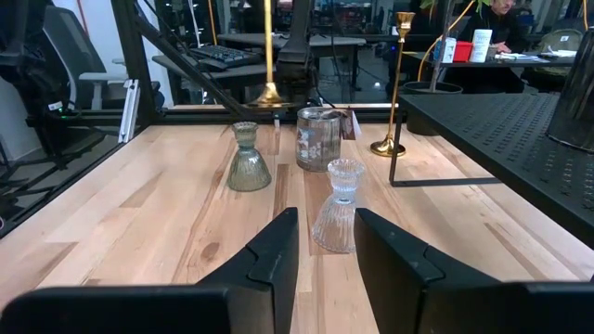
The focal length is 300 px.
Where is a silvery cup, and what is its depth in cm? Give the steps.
Location: (318, 139)
Edges: (317, 172), (319, 107)
Apparent span = √((319 − 317)² + (172 − 107)²) = 65 px
True span ≈ 11.0 cm
Depth = focal length × true span / apparent span = 300 × 11.0 / 65 = 50.8 cm
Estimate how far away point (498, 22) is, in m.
2.175
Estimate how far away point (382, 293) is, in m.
0.079
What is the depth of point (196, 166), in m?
0.531
